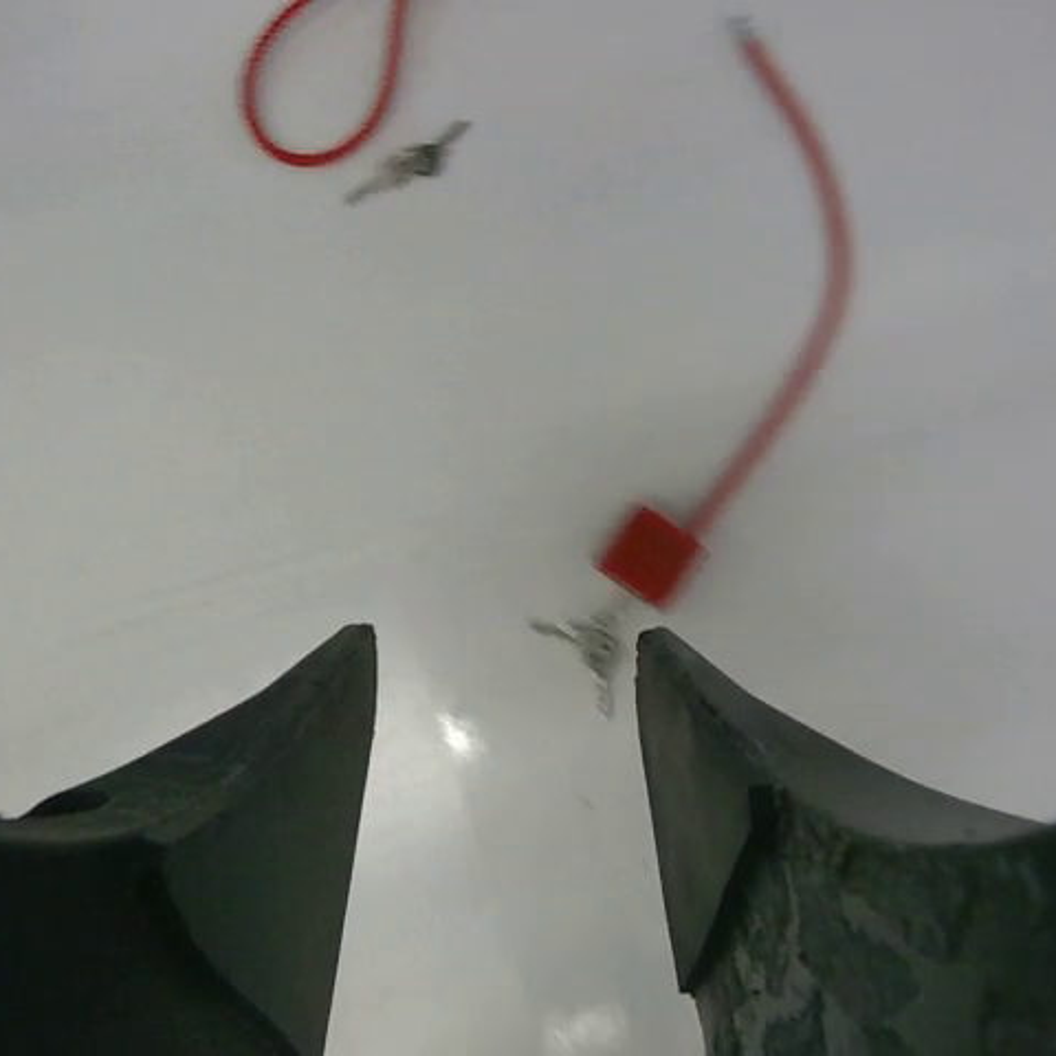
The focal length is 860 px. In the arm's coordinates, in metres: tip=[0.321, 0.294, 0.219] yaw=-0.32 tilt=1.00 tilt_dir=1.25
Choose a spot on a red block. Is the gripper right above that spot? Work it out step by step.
Red block: at (650, 555)
Spot straight below the gripper: (510, 647)
Offset right in the image ≈ 0.055 m
Offset up in the image ≈ 0.036 m
Image right, in the arm's axes = (cos(yaw), sin(yaw)) = (cos(-0.32), sin(-0.32)) = (0.949, -0.315)
Image up, in the arm's axes = (-sin(yaw), cos(yaw)) = (0.315, 0.949)
Move = offset right · image right + offset up · image up = 0.055 · (0.949, -0.315) + 0.036 · (0.315, 0.949) = (0.064, 0.017) m
Goal = tip + move = (0.321, 0.294) + (0.064, 0.017) = (0.385, 0.311) m
Length of the move = √(0.064² + 0.017²) = 0.066 m
Lined up (within 0.02 m)? 0.066 ≥ 0.02, so no
